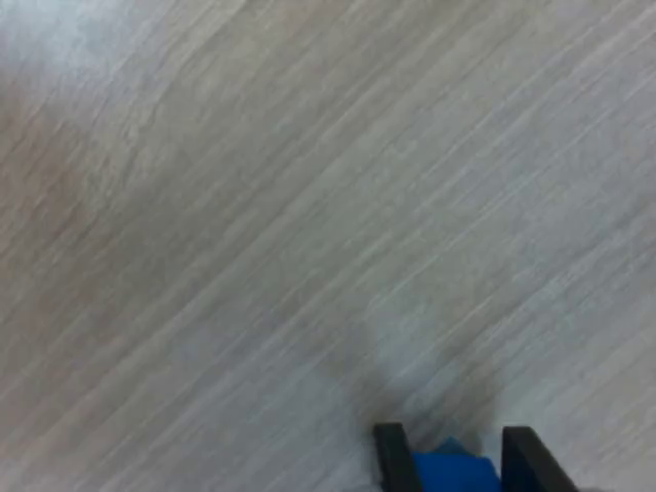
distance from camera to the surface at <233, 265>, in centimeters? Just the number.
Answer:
15.2
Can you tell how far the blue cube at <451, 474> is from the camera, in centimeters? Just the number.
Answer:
16.0
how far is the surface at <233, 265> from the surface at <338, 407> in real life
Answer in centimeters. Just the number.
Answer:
4.8
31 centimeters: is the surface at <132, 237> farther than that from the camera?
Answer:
no
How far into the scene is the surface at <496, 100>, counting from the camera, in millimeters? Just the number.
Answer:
143
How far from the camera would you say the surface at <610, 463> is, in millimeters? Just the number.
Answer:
178
